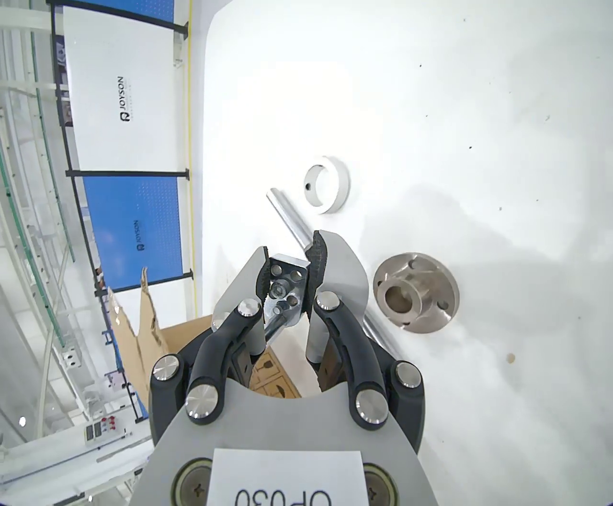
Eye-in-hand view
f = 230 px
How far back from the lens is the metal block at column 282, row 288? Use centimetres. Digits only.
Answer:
12.3
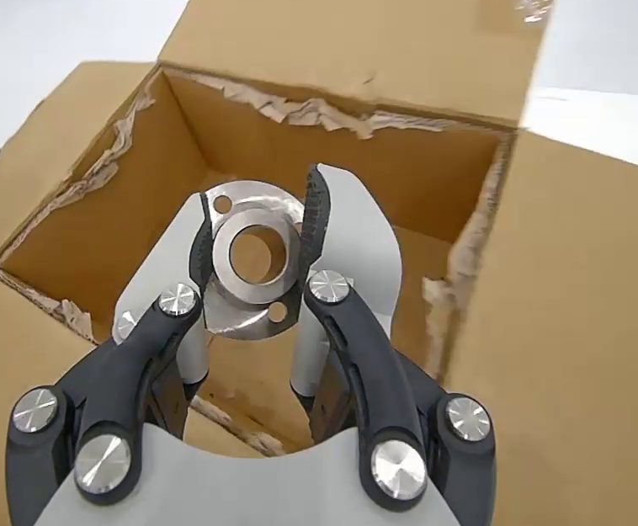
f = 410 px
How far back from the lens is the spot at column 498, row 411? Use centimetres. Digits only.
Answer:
19.7
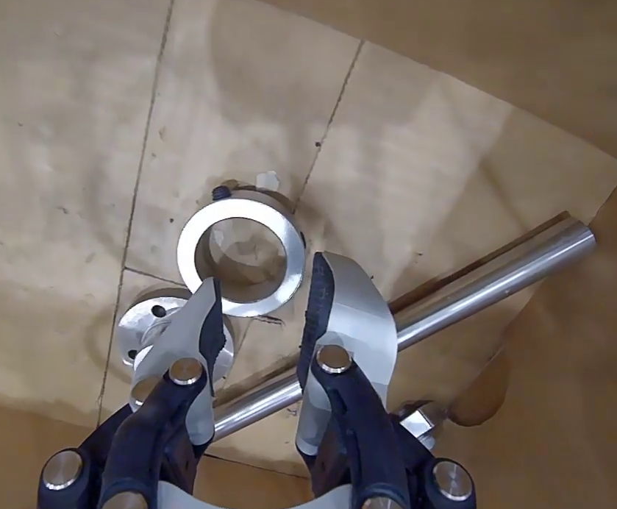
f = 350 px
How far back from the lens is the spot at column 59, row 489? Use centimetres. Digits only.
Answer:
5.8
